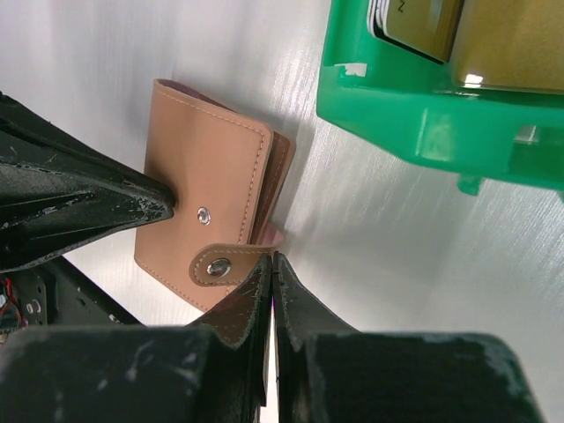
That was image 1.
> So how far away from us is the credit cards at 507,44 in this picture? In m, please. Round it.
about 0.09m
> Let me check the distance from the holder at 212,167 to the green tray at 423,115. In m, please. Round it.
about 0.12m
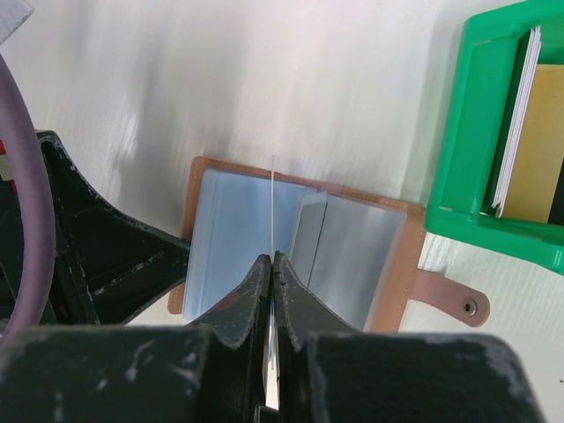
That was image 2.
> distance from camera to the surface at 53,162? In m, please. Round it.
about 0.14m
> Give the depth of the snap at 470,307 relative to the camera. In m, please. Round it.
about 0.20m
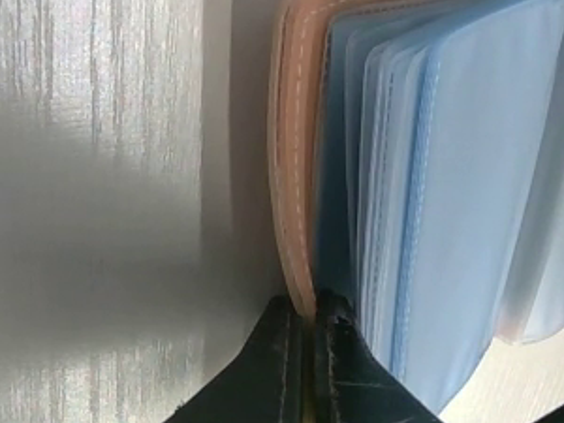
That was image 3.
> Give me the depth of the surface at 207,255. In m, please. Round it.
about 0.13m
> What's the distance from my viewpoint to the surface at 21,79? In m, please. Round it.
about 0.10m
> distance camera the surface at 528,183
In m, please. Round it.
about 0.17m
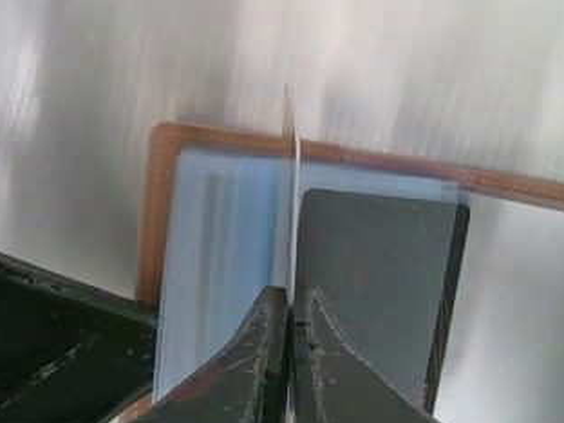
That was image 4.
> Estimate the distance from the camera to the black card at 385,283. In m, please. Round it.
about 0.20m
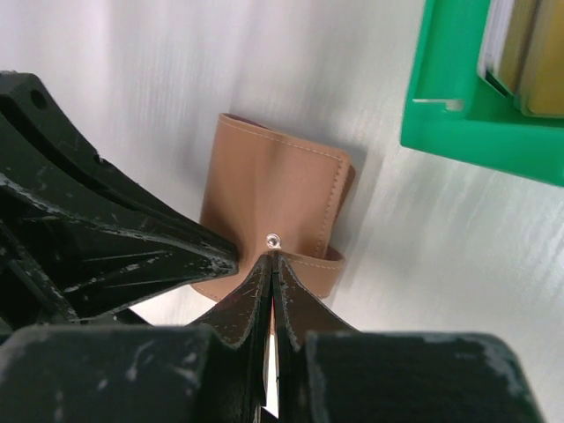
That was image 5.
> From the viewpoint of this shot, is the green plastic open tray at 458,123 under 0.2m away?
yep
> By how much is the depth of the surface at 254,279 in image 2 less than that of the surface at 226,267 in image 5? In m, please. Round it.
0.06m
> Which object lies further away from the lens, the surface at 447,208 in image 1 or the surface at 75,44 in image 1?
the surface at 75,44 in image 1
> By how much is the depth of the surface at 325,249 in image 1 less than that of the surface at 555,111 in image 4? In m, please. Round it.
0.06m
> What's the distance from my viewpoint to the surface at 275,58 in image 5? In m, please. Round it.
about 0.17m
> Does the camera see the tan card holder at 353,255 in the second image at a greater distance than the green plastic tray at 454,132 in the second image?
yep
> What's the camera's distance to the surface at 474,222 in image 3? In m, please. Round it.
about 0.15m
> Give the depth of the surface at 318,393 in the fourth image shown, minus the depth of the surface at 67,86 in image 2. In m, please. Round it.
-0.15m
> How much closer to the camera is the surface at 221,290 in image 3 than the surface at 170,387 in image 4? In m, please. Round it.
0.07m
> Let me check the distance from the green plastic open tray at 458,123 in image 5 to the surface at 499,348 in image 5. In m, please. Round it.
about 0.07m
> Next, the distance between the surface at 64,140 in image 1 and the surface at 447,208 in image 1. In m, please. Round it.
about 0.16m
